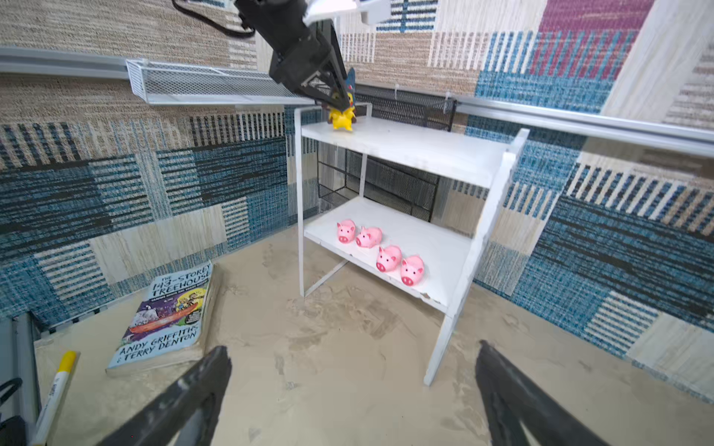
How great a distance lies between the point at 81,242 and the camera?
0.486 meters

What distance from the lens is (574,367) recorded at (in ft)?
1.516

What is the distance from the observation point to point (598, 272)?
0.498m

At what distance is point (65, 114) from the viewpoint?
41.5 cm

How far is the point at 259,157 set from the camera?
2.304ft

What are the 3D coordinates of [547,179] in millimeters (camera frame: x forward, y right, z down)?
(508, 394, -76)

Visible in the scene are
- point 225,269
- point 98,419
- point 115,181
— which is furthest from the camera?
point 225,269

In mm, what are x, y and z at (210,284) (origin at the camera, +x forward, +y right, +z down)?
(504, -286, 122)

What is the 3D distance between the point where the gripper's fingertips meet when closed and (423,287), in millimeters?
291

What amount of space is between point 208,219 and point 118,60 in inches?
13.65

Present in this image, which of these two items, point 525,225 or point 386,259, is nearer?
point 386,259

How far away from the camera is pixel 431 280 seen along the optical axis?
0.377 m

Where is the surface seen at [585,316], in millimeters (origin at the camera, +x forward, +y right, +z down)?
(531, 491, 191)

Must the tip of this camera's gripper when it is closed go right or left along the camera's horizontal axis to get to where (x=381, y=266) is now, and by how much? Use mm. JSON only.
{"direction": "right", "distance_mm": 44}

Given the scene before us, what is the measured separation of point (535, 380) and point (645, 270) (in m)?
0.276

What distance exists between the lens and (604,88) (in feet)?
1.363

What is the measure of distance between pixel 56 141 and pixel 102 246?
0.646 ft

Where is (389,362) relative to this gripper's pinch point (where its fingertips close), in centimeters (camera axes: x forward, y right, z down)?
(34.5, 6.5, 18.4)

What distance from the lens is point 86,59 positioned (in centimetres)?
39.1

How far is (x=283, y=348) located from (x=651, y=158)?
685 millimetres

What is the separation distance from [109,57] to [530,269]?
2.937 feet

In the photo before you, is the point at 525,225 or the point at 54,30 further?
the point at 525,225

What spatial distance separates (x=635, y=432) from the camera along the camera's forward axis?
1.249 feet

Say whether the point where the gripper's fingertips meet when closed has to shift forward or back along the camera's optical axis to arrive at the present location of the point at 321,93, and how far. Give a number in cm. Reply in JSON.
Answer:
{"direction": "forward", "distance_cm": 22.4}

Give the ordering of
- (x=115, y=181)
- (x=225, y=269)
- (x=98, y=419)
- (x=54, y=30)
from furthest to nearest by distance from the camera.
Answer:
(x=225, y=269), (x=115, y=181), (x=54, y=30), (x=98, y=419)

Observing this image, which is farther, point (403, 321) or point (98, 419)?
point (403, 321)

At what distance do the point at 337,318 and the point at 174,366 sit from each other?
279 mm
